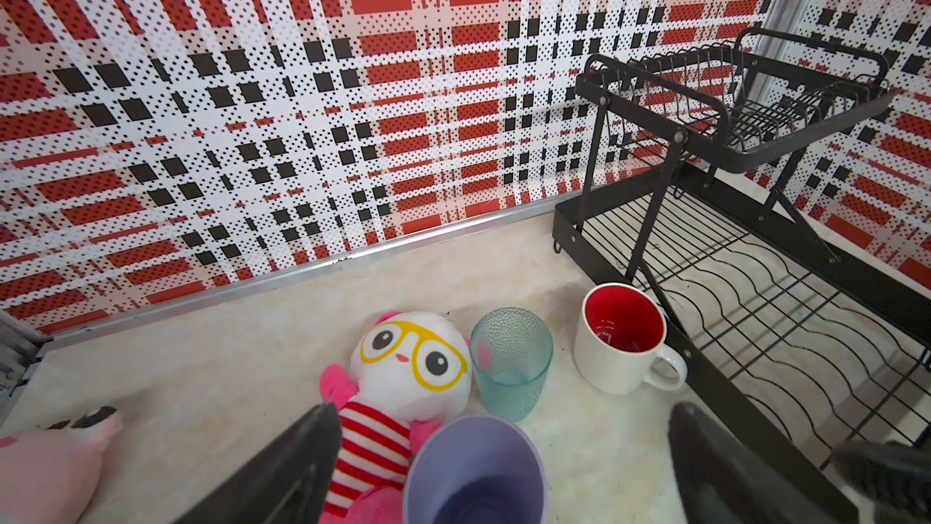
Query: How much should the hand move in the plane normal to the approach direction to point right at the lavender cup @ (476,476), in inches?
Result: To center the lavender cup @ (476,476) on the tool axis, the gripper moves 0.8 inches to the left and 8.4 inches down.
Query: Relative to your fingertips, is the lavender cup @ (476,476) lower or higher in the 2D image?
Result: The lavender cup @ (476,476) is lower in the 2D image.
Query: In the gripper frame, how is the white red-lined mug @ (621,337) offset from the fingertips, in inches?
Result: It's 5.7 inches to the right, 8.3 inches down and 9.9 inches forward in the gripper's frame.
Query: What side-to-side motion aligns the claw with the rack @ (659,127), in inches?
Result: Just about 5.8 inches to the right.
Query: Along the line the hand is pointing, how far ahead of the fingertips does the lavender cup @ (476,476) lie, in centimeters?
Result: The lavender cup @ (476,476) is 10.5 centimeters ahead.
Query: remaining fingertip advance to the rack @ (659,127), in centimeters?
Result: Close to 26.5 centimeters.
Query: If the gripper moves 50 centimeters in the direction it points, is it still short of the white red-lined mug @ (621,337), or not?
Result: Nope.
